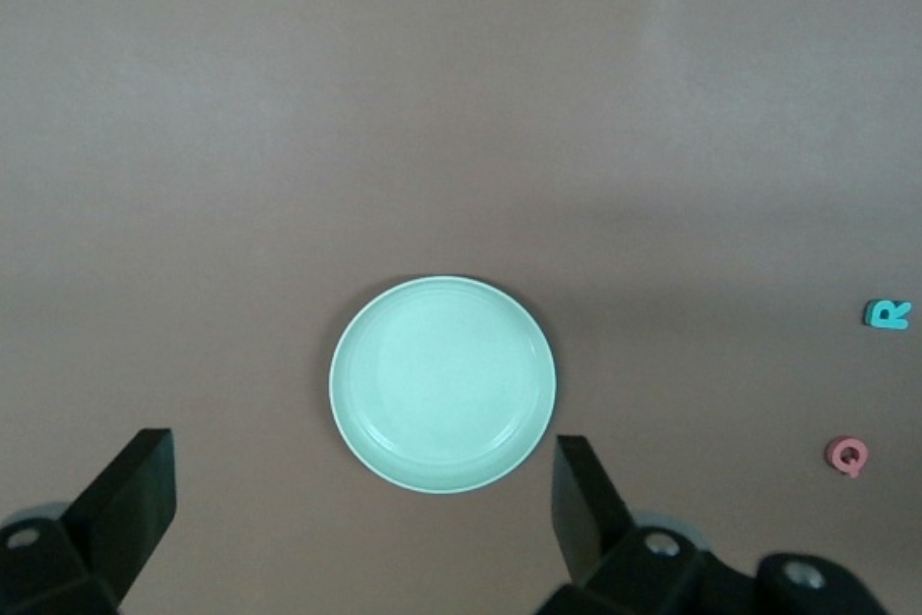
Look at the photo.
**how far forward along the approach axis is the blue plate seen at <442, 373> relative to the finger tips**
About 41.6 centimeters.

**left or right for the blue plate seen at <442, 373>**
Right.

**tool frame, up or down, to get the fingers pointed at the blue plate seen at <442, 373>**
Down.

